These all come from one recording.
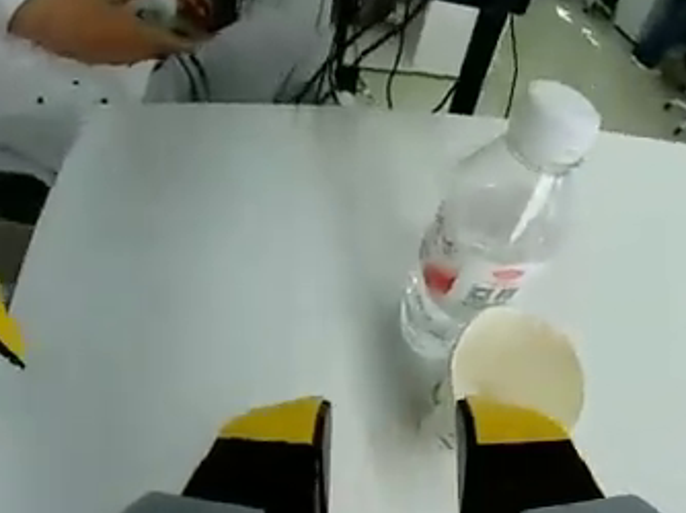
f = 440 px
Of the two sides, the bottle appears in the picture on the right.
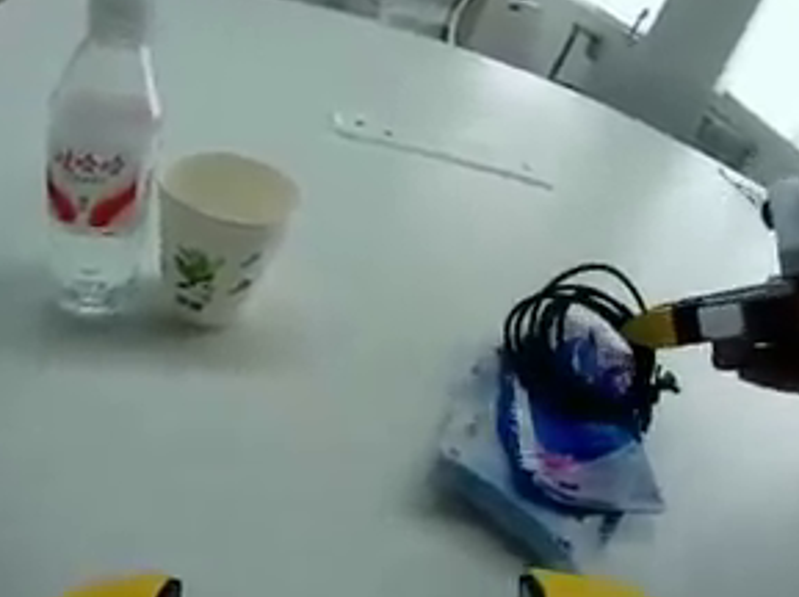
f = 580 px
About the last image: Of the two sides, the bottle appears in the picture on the left.
